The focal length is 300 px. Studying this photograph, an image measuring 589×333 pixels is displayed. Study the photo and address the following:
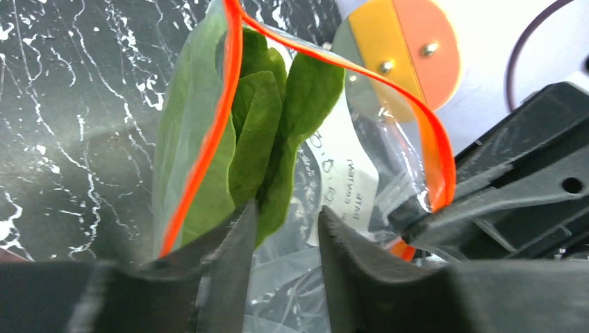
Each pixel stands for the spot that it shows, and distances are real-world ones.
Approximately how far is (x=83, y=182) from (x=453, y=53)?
1.805 ft

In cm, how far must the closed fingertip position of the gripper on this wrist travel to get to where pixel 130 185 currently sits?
25.5

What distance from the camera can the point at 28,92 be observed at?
281 mm

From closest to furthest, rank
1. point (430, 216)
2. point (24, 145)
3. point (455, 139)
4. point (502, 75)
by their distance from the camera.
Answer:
point (430, 216), point (24, 145), point (502, 75), point (455, 139)

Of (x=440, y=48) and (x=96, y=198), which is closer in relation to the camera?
(x=96, y=198)

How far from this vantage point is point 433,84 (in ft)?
1.71

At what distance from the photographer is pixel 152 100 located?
366 millimetres

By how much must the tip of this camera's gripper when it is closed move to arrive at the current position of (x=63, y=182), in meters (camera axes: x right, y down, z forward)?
(-0.219, -0.006, 0.142)

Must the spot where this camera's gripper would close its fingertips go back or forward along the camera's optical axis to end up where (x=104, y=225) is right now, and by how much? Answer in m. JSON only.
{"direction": "forward", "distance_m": 0.161}

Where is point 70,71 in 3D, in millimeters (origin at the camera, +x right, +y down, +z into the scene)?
(-227, -102, 308)

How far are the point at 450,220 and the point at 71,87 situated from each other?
361mm

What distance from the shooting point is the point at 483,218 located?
14.0cm

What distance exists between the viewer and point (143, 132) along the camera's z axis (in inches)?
13.87

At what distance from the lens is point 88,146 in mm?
310

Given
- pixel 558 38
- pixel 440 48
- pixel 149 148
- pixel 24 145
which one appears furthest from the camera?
pixel 558 38

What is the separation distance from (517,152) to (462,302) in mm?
147

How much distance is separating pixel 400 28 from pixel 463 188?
46.3cm

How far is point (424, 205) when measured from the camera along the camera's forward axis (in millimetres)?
122

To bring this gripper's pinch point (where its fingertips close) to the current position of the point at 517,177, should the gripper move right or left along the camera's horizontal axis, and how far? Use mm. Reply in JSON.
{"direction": "right", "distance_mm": 117}

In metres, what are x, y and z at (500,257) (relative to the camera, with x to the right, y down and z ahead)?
(0.111, 0.046, 0.156)

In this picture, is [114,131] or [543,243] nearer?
[543,243]

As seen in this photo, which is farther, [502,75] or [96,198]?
[502,75]

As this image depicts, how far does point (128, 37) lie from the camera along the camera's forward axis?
0.35 meters

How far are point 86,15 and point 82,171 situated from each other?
0.566 feet

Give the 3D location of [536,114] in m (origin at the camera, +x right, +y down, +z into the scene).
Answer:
(0.125, -0.028, 0.150)

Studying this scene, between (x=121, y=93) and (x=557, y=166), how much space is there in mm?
385

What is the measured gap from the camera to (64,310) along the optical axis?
3.1 centimetres
